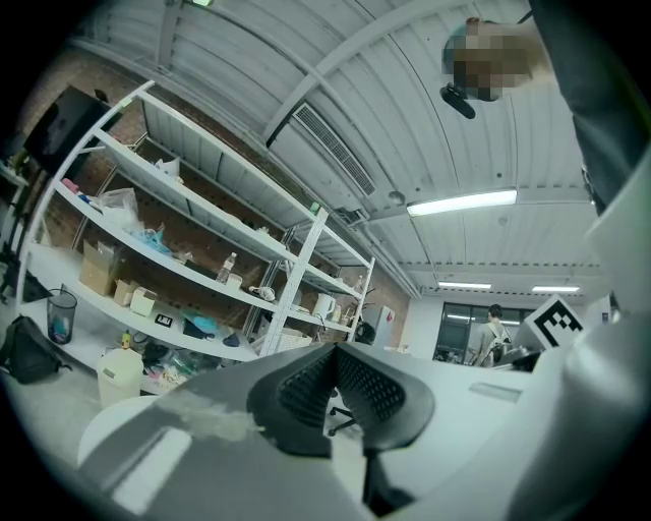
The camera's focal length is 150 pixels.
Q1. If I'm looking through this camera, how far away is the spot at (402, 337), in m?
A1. Roughly 4.287m.

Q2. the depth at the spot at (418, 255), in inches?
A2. 119.9in from the camera.

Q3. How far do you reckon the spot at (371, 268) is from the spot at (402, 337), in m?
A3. It comes to 3.694m.

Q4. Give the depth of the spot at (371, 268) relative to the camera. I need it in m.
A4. It's 1.901m away.

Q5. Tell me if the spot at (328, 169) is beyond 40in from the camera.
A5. Yes

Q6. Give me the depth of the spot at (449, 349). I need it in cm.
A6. It's roughly 347.4cm from the lens.

